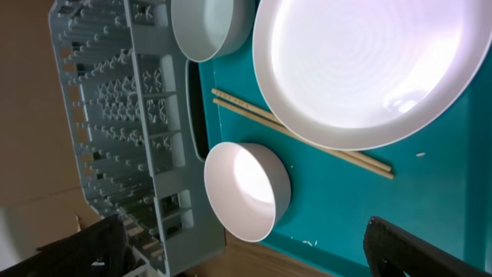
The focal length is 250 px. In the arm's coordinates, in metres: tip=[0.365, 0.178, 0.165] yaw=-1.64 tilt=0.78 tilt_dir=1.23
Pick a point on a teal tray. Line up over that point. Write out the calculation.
Teal tray: at (434, 201)
Spot straight below the gripper: (372, 149)
Error right in the picture ≈ 0.045 m
Error up in the picture ≈ -0.037 m
Picture right, in the arm's axes = (cos(yaw), sin(yaw)) = (cos(-1.64), sin(-1.64)) = (-0.069, -0.998)
Picture up, in the arm's axes = (-sin(yaw), cos(yaw)) = (0.998, -0.069)
Move = error right × picture right + error up × picture up = 0.045 × (-0.069, -0.998) + (-0.037) × (0.998, -0.069) = (-0.040, -0.042) m
Target = tip + move = (0.365, 0.178) + (-0.040, -0.042) = (0.325, 0.136) m
Length of the move = √((-0.040)² + (-0.042)²) = 0.058 m
Lined up before the move (within 0.02 m)? 0.058 ≥ 0.02, so no
